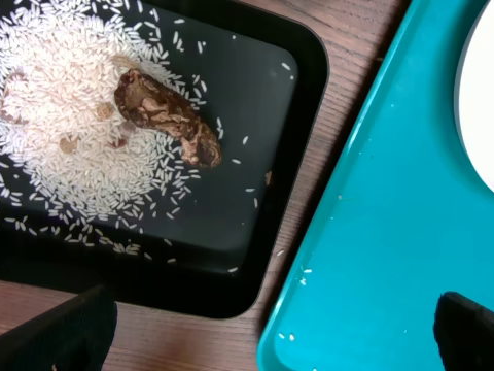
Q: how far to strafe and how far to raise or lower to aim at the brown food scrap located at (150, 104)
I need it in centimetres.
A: left 7.1cm; up 3.1cm
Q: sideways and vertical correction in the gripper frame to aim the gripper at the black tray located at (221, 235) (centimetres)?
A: left 3.9cm; down 6.6cm
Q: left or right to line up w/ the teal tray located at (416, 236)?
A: right
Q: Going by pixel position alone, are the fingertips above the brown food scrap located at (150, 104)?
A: no
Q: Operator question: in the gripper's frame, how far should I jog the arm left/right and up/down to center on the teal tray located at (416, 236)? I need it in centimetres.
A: right 10.8cm; down 7.6cm
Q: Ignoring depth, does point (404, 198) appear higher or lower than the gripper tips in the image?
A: higher
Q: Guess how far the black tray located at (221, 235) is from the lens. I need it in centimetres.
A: around 24.3cm
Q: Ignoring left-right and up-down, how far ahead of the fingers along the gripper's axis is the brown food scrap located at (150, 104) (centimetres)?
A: around 11.8cm
